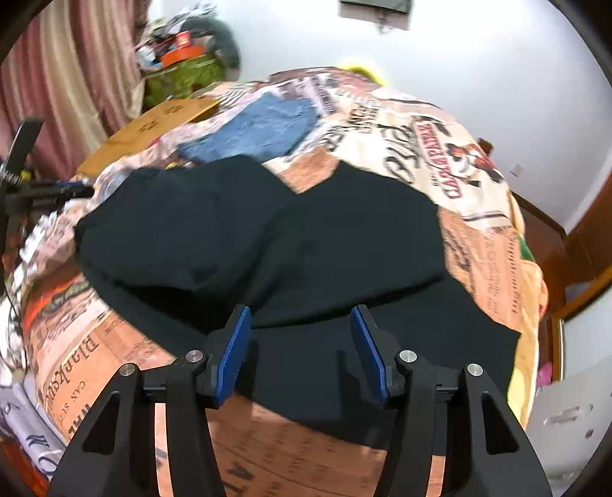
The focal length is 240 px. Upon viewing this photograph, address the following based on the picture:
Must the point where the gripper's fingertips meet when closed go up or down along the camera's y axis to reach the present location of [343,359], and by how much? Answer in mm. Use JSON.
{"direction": "down", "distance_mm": 42}

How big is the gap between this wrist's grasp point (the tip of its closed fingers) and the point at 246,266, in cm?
8.2

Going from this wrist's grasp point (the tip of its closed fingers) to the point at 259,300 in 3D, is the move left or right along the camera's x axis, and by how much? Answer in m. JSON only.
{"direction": "left", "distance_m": 0.033}

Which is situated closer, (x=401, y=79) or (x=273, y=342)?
(x=273, y=342)

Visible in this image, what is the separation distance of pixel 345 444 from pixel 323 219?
207mm

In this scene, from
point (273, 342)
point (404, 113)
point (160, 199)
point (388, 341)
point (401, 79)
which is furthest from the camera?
point (401, 79)

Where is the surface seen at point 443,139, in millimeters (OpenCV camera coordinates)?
(334, -265, 426)

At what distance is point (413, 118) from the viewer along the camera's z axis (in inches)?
19.21

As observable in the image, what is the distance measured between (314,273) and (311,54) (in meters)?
1.576

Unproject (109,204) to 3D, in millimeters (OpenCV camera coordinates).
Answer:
(-313, -82, 290)

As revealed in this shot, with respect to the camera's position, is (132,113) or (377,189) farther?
(132,113)

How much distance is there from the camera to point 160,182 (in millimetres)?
288

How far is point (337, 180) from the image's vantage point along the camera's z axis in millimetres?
293

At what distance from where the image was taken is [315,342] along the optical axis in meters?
0.171

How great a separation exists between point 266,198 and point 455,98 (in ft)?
4.985

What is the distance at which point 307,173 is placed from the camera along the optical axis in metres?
0.335

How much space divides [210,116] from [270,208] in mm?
719

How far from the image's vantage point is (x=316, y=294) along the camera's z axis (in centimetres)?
19.5

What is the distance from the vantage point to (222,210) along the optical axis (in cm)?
23.6

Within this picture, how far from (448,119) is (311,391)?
2.268 feet

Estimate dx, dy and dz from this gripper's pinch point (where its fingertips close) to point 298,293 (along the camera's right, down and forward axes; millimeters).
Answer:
(-1, -3, 65)

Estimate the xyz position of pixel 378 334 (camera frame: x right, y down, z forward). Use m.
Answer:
(0.033, 0.033, 0.090)

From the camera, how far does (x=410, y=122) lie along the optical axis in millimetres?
486

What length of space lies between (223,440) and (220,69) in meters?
1.963

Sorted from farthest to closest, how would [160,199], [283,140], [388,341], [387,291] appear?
[283,140]
[160,199]
[387,291]
[388,341]

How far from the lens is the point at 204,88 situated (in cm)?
88.9

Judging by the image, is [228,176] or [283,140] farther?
[283,140]
